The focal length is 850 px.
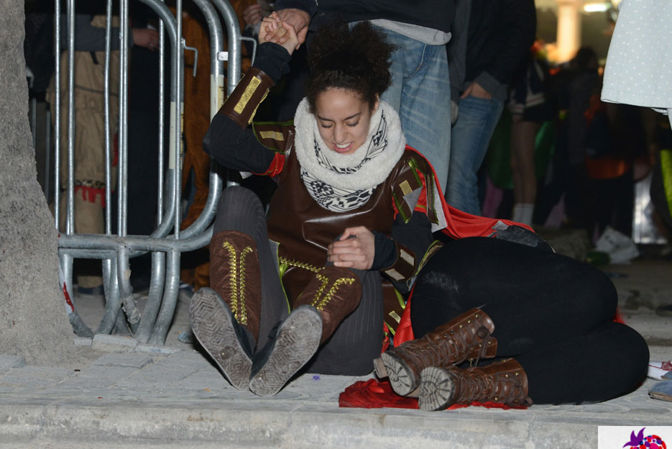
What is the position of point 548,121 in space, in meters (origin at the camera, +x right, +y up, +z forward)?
(2.13, 1.04, 8.50)

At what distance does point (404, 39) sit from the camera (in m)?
3.17

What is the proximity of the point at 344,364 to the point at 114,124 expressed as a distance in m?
2.42

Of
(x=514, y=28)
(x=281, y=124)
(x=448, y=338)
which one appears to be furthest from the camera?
(x=514, y=28)

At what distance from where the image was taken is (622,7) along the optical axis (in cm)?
269

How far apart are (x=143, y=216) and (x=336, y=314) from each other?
2580 millimetres

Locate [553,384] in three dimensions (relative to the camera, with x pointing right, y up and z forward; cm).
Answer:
(65, -48, 255)

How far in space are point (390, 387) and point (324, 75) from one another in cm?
106

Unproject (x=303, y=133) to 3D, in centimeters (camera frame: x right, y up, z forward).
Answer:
(-11, 32, 301)

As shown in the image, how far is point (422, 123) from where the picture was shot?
10.8 feet

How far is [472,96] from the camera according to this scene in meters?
4.58

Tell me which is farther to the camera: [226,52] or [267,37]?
[226,52]

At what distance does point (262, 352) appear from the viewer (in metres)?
2.58

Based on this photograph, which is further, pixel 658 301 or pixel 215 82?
pixel 658 301

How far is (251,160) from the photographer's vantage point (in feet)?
9.87

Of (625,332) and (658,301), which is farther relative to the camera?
(658,301)

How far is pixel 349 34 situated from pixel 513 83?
164 inches

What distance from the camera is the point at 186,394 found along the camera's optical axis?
2706mm

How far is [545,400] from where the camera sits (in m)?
2.57

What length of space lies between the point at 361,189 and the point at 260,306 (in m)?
0.55

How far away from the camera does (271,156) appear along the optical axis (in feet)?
10.1

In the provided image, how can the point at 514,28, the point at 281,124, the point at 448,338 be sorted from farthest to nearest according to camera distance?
the point at 514,28
the point at 281,124
the point at 448,338

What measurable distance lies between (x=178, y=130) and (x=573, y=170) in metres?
6.67
